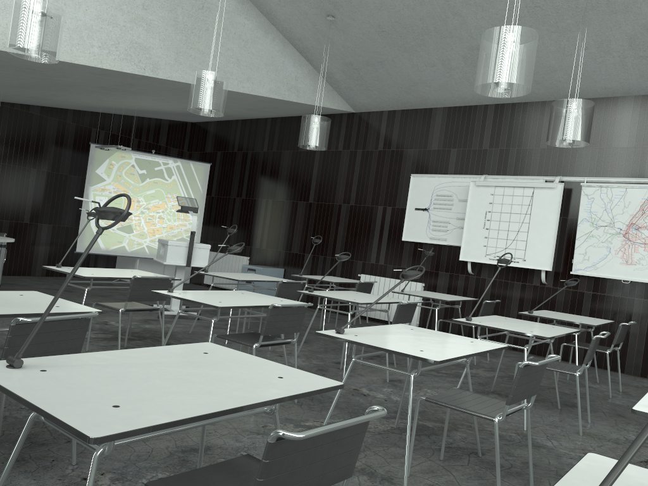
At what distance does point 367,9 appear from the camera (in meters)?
6.62

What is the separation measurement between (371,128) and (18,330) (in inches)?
287

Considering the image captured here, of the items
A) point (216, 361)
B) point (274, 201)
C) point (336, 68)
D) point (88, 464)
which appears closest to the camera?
point (216, 361)

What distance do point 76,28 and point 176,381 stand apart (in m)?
4.87

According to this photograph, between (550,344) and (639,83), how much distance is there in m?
3.75

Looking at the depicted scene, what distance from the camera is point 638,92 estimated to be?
6.57 metres

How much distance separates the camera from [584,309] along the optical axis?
266 inches

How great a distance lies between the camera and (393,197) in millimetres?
8478

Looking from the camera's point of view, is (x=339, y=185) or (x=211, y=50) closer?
(x=211, y=50)

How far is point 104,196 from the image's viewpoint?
30.3 ft

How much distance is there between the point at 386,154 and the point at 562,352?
3787 mm

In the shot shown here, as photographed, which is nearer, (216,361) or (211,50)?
(216,361)

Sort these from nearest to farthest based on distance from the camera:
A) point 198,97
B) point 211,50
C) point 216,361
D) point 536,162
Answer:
point 216,361 < point 198,97 < point 211,50 < point 536,162

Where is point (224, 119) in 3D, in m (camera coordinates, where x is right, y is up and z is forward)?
(-1.91, 2.38, 10.85)

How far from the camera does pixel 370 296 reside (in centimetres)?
533

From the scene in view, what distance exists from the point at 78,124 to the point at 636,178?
852cm

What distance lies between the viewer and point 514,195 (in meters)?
7.15

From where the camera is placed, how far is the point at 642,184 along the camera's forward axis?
21.3 ft

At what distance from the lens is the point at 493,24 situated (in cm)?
622

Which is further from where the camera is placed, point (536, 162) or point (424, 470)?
point (536, 162)

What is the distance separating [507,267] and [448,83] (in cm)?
258

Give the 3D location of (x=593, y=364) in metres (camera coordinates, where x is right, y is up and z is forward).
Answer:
(3.20, -1.44, 6.66)

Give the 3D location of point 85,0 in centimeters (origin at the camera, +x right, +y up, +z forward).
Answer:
(-231, 235, 544)
